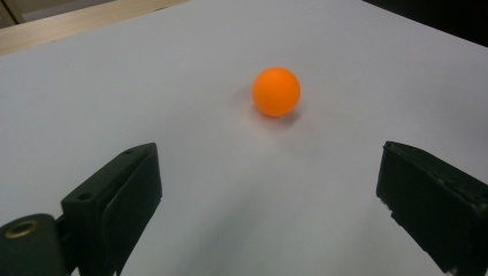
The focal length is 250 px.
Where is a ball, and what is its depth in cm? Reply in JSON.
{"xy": [276, 91], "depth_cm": 19.2}
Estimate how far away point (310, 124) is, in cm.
21.7
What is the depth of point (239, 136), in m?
0.202
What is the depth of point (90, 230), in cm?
5.9
